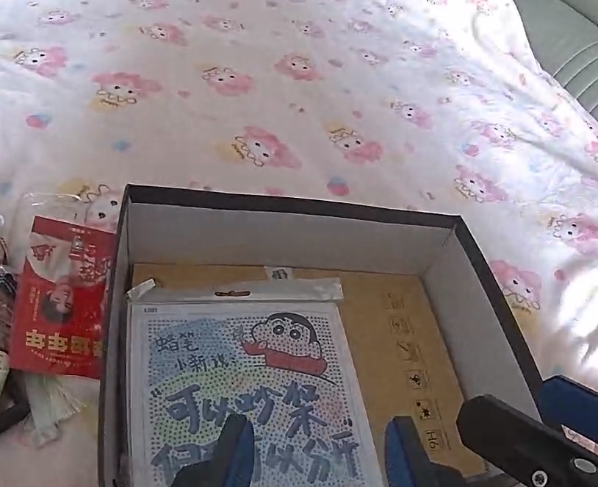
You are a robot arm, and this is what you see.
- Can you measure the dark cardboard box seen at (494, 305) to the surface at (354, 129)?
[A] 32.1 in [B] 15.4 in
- B
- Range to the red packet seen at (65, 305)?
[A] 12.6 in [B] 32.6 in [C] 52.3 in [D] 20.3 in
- A
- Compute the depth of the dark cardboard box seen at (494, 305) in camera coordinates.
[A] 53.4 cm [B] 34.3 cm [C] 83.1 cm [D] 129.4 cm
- B
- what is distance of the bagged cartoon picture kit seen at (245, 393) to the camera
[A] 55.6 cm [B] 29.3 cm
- B
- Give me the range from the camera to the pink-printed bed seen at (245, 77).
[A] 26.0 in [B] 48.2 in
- A
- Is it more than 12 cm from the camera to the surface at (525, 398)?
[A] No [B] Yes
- B
